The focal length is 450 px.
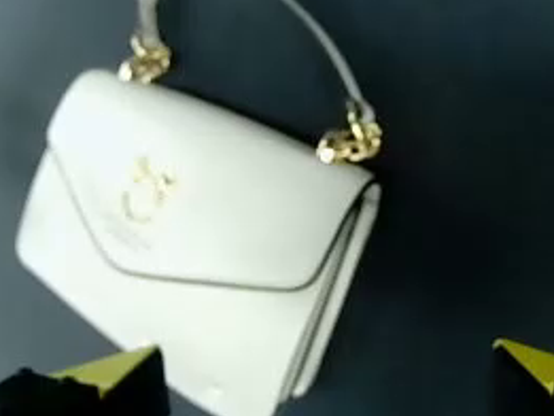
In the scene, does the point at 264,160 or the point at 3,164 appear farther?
the point at 3,164

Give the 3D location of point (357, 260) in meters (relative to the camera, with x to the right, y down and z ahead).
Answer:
(0.040, 0.026, 0.224)

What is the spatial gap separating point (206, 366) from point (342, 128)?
0.141 meters

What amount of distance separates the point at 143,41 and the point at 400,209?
0.200 meters

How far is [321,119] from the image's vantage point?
0.242 m

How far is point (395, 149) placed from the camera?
22.5cm

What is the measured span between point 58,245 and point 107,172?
64 mm

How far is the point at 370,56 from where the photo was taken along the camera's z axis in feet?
0.752

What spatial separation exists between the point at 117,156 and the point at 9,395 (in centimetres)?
17.6

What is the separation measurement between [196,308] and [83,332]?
179 mm

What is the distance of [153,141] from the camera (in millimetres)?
222

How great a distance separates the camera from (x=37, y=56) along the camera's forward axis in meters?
0.359

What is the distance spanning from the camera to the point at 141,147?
224mm

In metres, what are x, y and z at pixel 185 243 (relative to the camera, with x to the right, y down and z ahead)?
(-0.043, 0.016, 0.207)

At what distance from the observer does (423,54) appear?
21.6 cm

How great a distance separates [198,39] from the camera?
10.90 inches

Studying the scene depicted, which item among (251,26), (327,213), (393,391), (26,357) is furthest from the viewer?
(26,357)

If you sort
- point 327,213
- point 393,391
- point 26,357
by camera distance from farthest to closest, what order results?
point 26,357 > point 393,391 > point 327,213

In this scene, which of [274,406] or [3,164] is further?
[3,164]

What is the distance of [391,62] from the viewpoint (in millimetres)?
224

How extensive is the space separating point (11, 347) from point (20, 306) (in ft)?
0.188

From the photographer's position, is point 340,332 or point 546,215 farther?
point 340,332

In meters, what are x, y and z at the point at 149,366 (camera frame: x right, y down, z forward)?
(-0.030, 0.037, 0.099)
